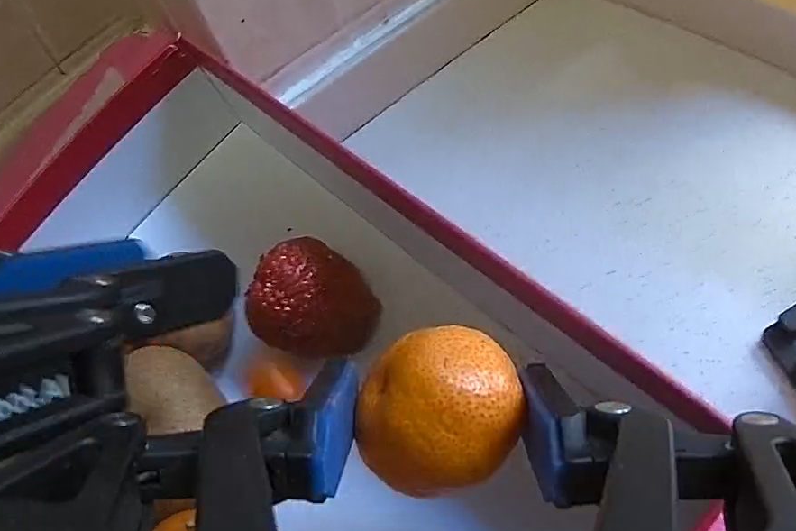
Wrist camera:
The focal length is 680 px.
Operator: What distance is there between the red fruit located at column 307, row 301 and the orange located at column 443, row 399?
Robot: Roughly 12.7 centimetres
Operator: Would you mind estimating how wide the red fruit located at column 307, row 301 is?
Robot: Roughly 4.8 centimetres
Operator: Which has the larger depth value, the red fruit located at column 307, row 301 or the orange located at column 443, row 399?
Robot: The red fruit
